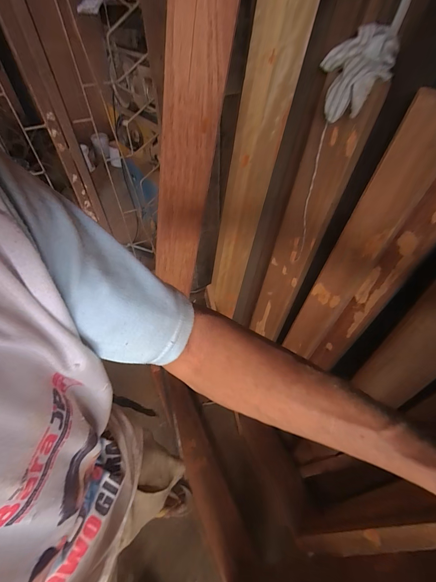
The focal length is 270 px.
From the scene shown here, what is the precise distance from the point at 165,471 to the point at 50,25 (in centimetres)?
137.0

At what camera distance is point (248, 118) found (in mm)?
664

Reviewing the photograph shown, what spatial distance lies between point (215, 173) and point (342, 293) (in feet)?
2.760

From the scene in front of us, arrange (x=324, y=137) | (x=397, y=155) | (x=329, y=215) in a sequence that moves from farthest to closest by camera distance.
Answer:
1. (x=329, y=215)
2. (x=324, y=137)
3. (x=397, y=155)

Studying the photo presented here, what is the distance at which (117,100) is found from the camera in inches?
57.00

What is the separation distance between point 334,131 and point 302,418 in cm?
61.5

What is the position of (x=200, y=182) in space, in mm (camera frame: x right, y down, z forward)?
(-47, -292, 716)

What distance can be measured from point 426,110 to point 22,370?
68.7 cm

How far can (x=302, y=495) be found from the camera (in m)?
1.020

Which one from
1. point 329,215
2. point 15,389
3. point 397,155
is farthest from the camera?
point 329,215

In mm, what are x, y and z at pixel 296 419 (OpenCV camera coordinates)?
(71, 116, 241)

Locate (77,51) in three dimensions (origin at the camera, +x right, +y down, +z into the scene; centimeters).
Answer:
(-47.3, -80.6, 89.5)

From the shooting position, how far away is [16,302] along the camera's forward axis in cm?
16.3

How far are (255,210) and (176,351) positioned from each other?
2.276ft

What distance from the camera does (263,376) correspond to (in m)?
0.246

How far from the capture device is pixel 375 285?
69.2 cm

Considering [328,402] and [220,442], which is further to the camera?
[220,442]

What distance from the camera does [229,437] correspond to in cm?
116.6

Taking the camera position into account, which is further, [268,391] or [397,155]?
[397,155]

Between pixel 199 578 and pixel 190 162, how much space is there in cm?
131.9

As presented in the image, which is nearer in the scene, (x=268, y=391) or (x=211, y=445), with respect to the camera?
(x=268, y=391)

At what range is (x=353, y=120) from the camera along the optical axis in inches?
21.69

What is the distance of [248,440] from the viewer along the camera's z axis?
3.799 ft
